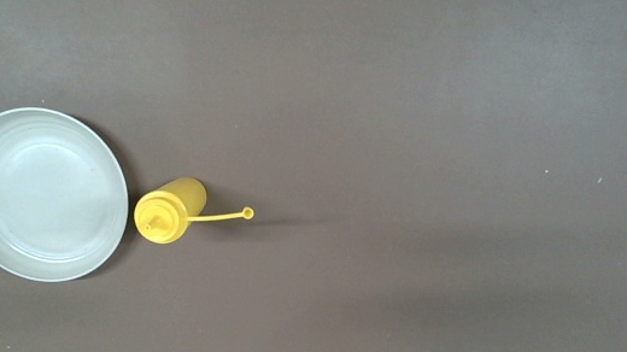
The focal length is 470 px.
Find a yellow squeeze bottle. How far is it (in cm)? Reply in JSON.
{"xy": [170, 210], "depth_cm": 39.8}
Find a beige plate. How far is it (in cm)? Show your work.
Location: (40, 193)
Opposite edges: (40, 107), (40, 281)
Size in the image = 281 - 107 = 174 px
Real size: about 20.0 cm
Depth = focal length * real size / size in the image = 470 * 20.0 / 174 = 54.0 cm
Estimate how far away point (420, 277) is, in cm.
56.8
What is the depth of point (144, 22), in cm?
50.2
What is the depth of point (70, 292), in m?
0.576
